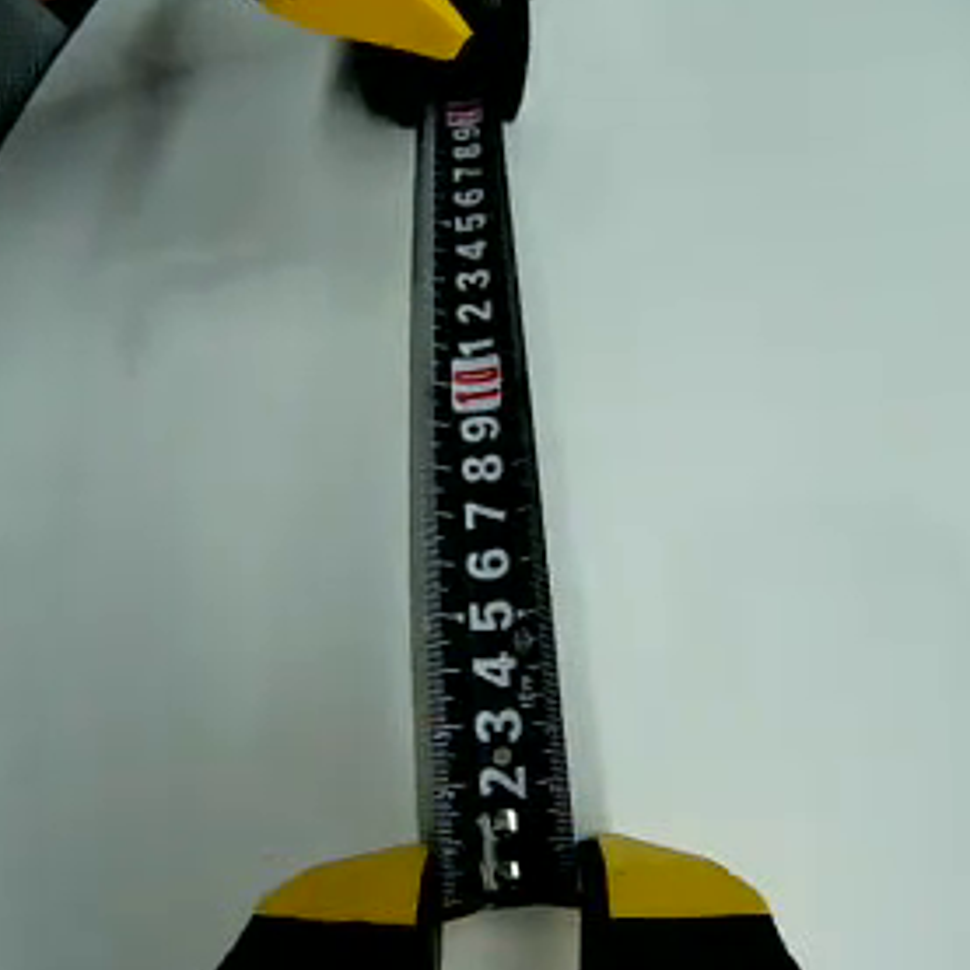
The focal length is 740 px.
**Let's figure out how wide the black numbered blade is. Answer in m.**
Around 0.022 meters, I'd say.

